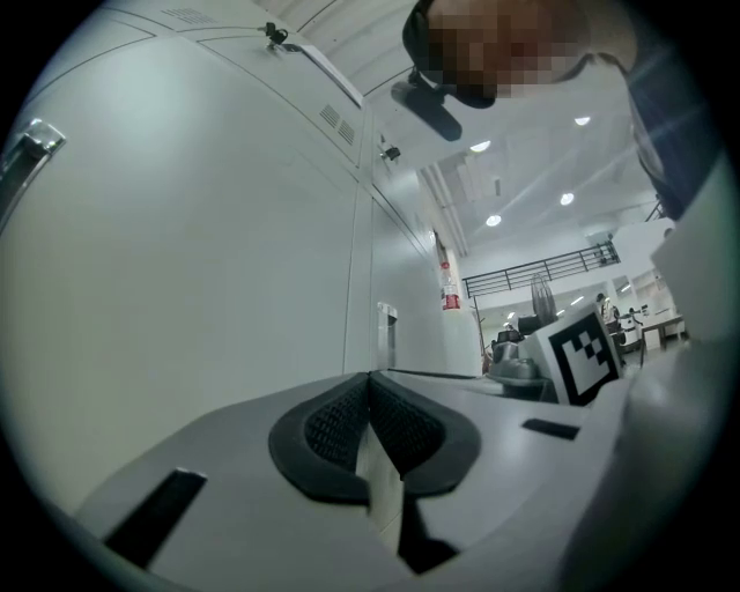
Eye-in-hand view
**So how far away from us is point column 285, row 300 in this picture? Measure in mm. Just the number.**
96

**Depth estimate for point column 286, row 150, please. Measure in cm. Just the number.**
11.5

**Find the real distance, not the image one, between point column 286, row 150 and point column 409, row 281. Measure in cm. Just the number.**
22.6

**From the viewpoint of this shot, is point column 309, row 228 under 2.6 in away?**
No

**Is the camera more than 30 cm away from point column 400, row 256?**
No

